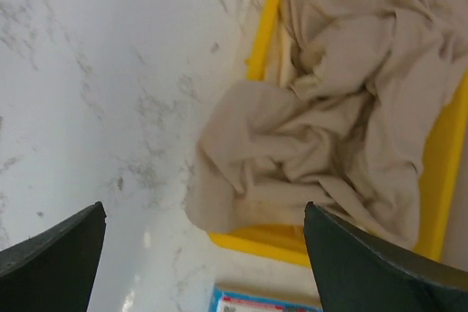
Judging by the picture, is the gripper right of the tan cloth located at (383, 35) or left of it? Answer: Left.
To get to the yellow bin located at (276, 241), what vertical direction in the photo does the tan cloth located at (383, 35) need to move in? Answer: Down.
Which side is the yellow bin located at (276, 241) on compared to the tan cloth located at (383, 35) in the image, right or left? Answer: Left.
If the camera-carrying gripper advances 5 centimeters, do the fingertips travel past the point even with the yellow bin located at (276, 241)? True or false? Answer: False.
